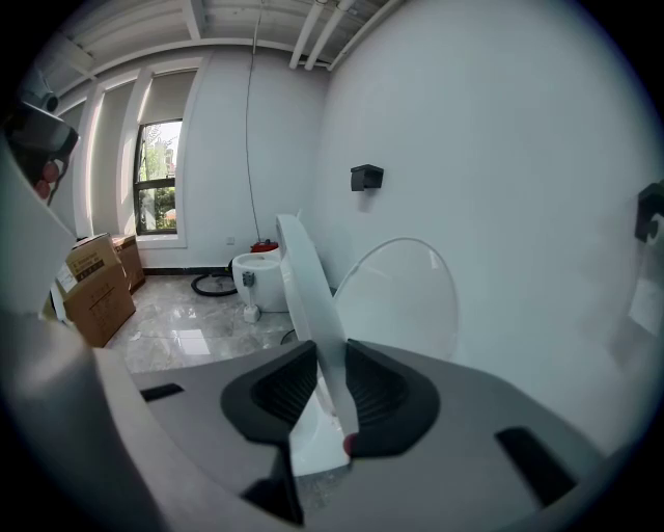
Let me know the depth of the spot at pixel (x=445, y=268). Answer in meters. Round it. Answer in JSON. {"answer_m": 0.21}
Give me the depth of the spot at pixel (x=440, y=160). Answer in meters. Round it. Answer in JSON. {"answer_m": 0.44}
Give a pixel on any lid, and its distance along the optical axis in meters. Answer in JSON. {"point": [405, 296], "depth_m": 0.27}
